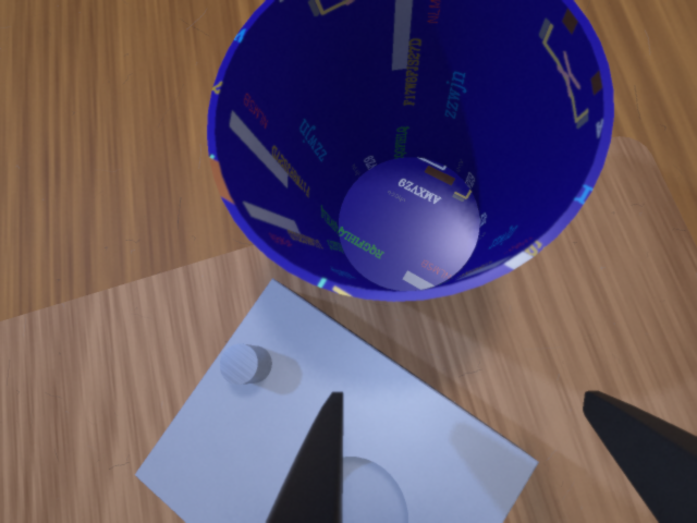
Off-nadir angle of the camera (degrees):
16°
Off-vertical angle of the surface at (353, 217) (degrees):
90°
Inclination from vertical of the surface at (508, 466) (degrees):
90°
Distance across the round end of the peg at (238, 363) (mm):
13 millimetres
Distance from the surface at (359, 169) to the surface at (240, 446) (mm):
118 millimetres
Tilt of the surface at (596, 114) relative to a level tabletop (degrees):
81°
